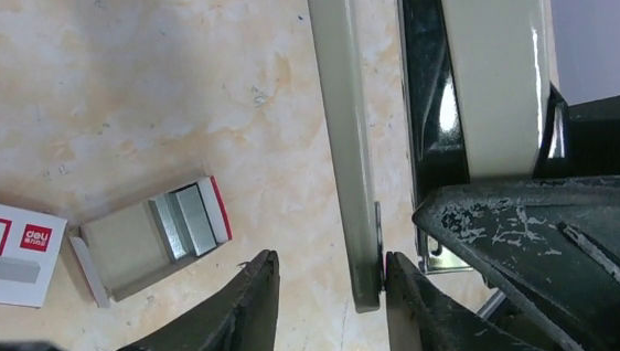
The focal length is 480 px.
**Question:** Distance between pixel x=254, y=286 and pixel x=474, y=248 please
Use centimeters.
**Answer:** Best guess: 5.7 centimeters.

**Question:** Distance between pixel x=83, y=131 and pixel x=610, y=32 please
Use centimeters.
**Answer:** Best guess: 62.8 centimeters.

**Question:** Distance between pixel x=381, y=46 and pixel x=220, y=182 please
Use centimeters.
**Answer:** Best guess: 16.9 centimeters.

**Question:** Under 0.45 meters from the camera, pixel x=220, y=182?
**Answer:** yes

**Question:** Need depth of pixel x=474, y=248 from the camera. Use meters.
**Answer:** Pixel x=474, y=248 sits about 0.121 meters away.

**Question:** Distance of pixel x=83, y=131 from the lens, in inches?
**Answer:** Close to 8.8 inches.

